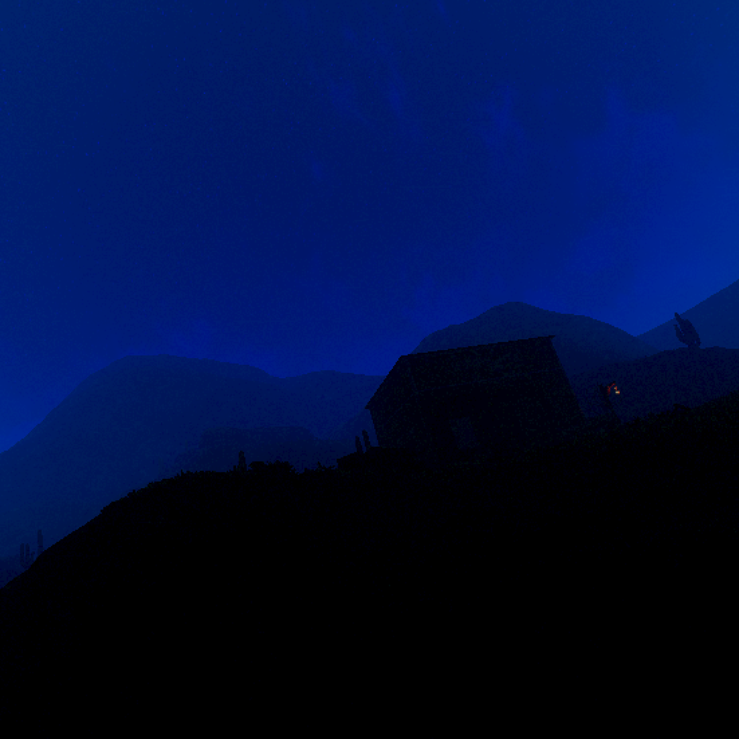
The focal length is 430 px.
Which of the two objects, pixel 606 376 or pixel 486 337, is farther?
pixel 486 337

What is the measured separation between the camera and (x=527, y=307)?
3015 inches

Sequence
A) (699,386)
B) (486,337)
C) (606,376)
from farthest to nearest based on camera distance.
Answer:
1. (486,337)
2. (606,376)
3. (699,386)

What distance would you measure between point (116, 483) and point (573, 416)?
79.8 metres

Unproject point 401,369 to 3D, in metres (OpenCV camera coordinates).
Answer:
(1.86, 0.01, 24.65)

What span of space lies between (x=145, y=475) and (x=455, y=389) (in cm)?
7291

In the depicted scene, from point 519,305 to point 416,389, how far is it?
199ft

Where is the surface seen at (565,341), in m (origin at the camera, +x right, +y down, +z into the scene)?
(25.45, -3.63, 56.28)

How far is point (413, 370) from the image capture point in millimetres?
23943

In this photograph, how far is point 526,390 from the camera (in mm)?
22694

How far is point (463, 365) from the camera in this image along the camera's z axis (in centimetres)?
2491

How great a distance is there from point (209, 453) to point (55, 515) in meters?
26.2

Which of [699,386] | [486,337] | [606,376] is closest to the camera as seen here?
[699,386]

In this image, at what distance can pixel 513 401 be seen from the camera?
24.7 meters

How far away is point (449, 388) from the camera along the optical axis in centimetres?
2403

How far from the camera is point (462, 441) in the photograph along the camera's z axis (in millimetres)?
31705

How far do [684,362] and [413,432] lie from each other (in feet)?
95.7

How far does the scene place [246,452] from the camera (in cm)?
5544

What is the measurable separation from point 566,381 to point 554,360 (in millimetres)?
1499

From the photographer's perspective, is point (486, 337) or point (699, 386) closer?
point (699, 386)

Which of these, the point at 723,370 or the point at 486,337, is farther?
the point at 486,337

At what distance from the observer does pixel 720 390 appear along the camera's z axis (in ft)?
117

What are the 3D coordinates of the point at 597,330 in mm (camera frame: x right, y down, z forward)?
(33156, -5619, 63097)
